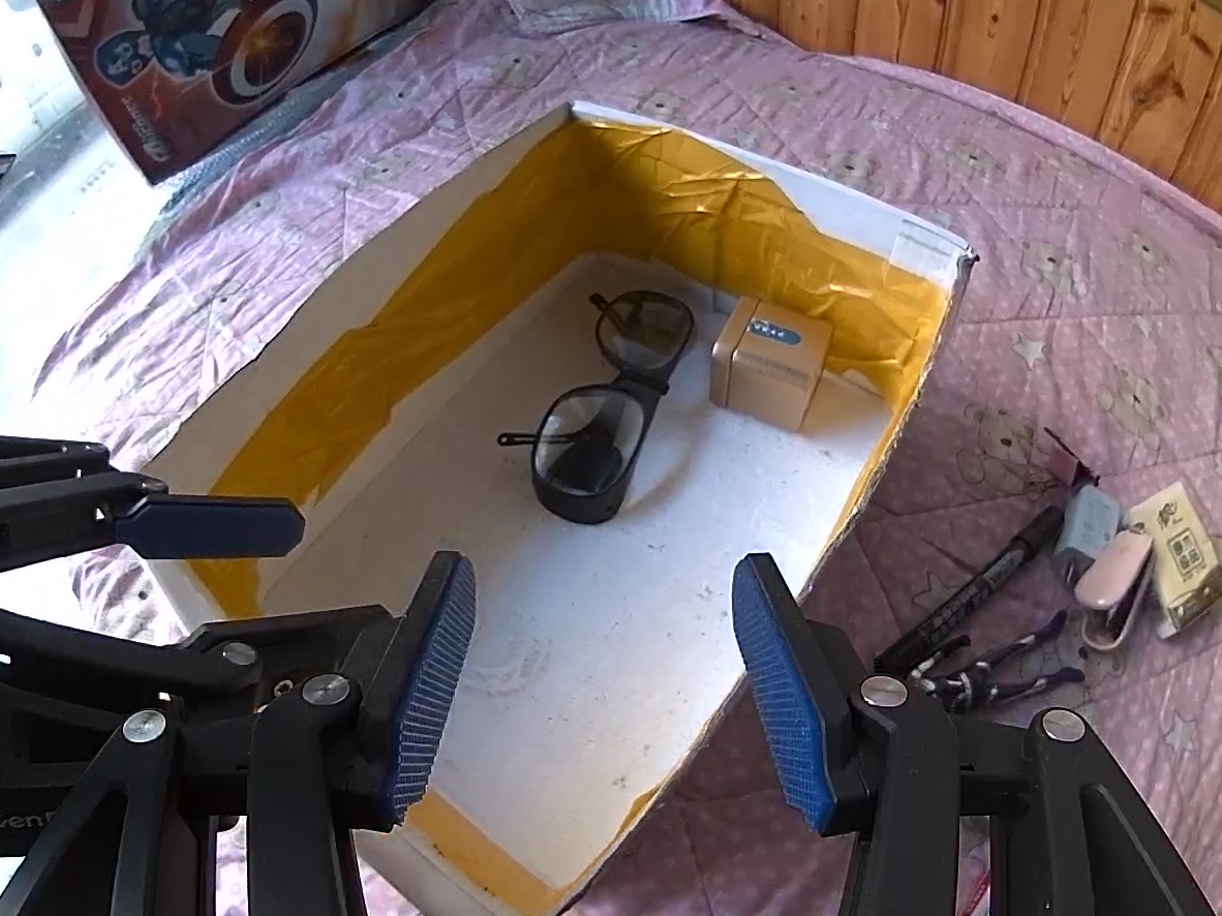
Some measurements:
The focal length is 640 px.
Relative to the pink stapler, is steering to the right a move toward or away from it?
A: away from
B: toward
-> B
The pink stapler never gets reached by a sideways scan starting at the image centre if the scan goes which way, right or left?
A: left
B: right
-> A
